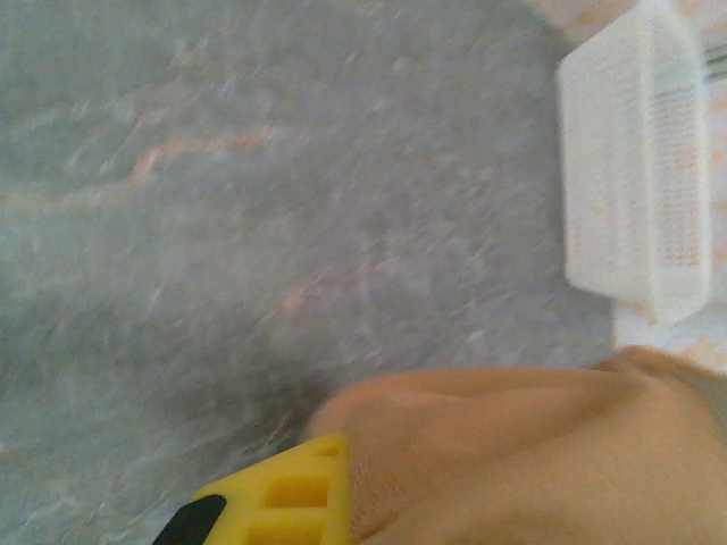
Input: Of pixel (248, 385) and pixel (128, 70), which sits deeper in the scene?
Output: pixel (248, 385)
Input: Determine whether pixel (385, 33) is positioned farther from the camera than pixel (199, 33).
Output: yes
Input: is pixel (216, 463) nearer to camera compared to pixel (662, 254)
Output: yes
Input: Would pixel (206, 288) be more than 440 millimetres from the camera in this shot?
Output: no
